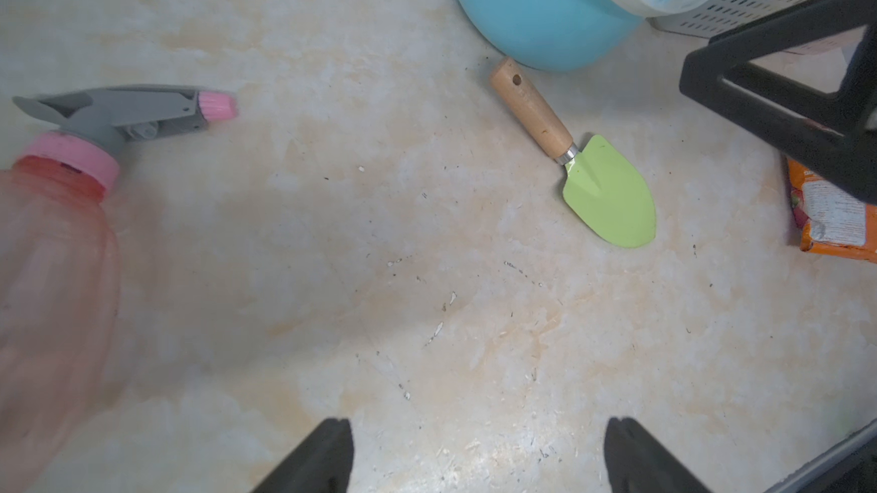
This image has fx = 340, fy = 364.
(1) Looking at the image, how far left or right of the fingertips is the yellow scoop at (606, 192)? Measure in millimeters. Roughly is fine.
Solution: Right 115 mm
(2) Given the gripper's current pointing direction, how far ahead of the fingertips is the yellow scoop? Measure in millimeters. Roughly is fine.
Solution: 205 mm
